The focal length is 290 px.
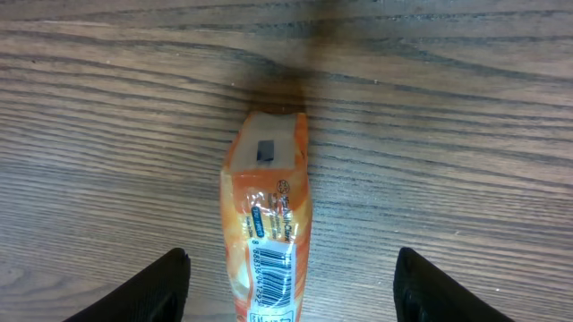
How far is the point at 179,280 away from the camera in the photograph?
0.085 metres

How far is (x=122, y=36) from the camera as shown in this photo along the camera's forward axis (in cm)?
12.0

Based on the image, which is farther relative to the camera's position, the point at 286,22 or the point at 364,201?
the point at 364,201

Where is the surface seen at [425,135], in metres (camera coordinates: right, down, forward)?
(0.058, -0.011, 0.121)

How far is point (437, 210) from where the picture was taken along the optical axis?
0.136m

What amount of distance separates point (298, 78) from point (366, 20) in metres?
0.033

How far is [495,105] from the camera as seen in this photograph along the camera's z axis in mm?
112

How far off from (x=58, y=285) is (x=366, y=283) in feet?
0.708

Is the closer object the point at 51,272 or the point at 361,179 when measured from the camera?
the point at 361,179

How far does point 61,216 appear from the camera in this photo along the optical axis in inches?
6.89

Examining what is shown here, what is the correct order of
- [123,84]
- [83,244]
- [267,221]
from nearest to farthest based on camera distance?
[267,221] < [123,84] < [83,244]

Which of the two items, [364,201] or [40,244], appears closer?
[364,201]

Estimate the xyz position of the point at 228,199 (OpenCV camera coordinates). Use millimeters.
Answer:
(-18, 12, 88)

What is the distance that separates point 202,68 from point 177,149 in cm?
4.3

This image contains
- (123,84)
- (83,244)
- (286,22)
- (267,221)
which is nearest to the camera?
(267,221)

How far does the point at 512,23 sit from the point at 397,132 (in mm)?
53

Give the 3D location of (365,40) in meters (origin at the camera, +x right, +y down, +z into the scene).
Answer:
(0.029, -0.045, 0.108)

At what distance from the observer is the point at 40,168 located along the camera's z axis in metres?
0.160

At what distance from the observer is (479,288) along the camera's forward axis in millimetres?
154

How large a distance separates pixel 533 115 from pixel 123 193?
0.640 ft

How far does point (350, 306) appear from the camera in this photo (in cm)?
17.5

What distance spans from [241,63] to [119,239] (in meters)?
0.134

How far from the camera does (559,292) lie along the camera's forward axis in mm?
148
